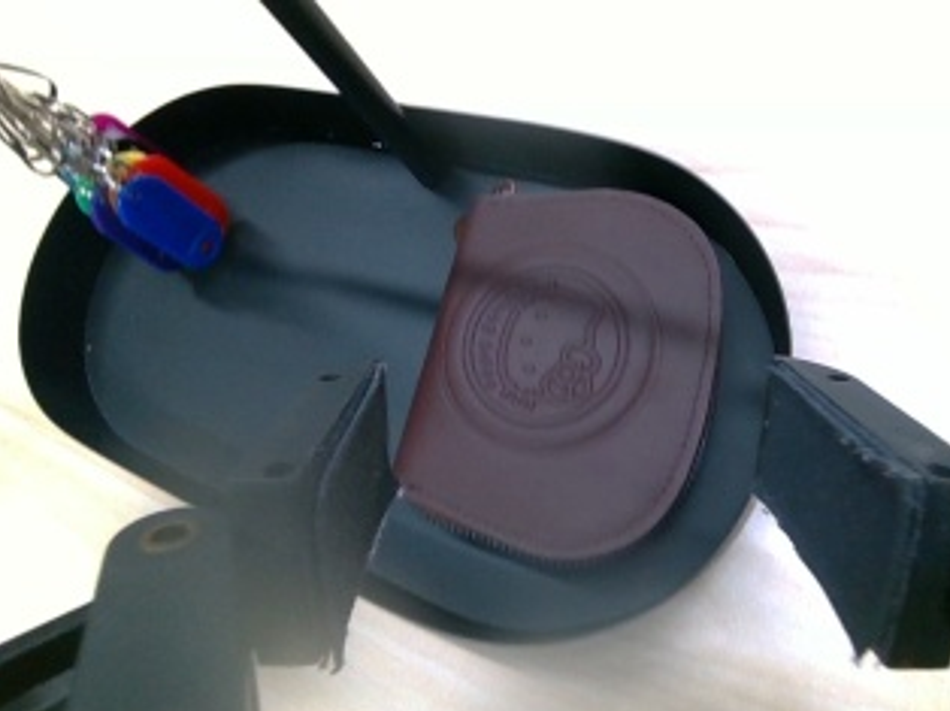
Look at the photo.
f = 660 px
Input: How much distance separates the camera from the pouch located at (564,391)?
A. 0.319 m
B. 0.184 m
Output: B
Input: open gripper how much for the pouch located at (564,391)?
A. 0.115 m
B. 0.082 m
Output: B
